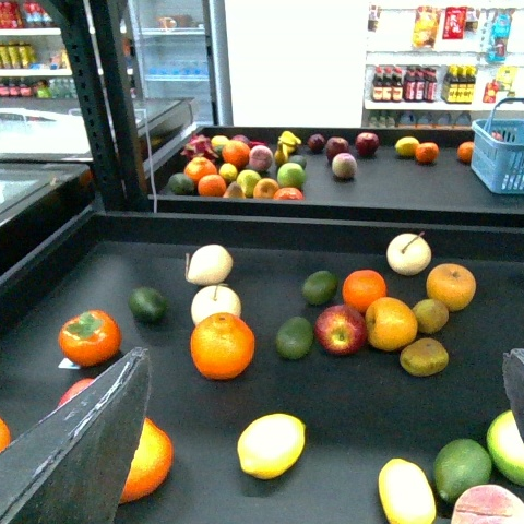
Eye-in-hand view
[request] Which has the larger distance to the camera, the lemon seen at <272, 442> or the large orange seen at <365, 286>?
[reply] the large orange
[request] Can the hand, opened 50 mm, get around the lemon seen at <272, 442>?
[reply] no
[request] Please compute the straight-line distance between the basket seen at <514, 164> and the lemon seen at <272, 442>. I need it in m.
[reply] approx 1.121 m
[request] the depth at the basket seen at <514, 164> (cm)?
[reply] Close to 124.5 cm.
